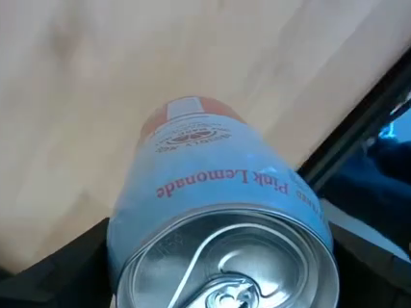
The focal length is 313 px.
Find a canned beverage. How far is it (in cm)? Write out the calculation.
Position in the image: (223, 260)
Edge pixels: (110, 221), (325, 221)
Span in pixels = 325 - 110 = 215 px
Physical span ≈ 6.0 cm
Depth = focal length × physical span / span in pixels = 313 × 6.0 / 215 = 8.7 cm
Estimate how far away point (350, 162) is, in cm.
27.8
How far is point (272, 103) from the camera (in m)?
0.258
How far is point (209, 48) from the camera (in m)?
0.238
